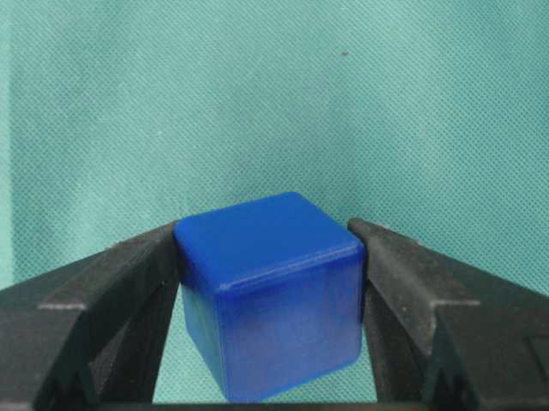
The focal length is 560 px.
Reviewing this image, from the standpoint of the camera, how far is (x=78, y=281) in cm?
10.1

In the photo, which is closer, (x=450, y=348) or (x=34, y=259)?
(x=450, y=348)

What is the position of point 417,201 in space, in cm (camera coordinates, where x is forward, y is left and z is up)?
(19.8, -5.2, 0.4)

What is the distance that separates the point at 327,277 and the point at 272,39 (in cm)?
10.5

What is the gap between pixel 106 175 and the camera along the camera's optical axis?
0.629 ft

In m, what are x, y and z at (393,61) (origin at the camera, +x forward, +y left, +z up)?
(0.200, -0.044, 0.055)

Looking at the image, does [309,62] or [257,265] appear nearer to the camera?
[257,265]

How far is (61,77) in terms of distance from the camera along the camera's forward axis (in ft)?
0.633

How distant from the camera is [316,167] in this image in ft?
0.644

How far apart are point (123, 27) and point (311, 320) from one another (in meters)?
0.127

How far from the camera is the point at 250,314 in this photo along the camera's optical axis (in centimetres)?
12.1

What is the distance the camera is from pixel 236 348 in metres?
0.124

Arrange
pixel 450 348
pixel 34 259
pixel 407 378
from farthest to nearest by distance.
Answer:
pixel 34 259
pixel 407 378
pixel 450 348

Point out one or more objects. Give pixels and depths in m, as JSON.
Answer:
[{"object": "blue block", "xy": [270, 295], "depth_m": 0.122}]

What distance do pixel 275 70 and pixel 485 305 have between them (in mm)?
130

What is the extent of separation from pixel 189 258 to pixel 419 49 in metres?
0.123

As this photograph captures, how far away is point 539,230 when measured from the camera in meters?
0.200

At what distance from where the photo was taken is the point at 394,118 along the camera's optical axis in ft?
0.653
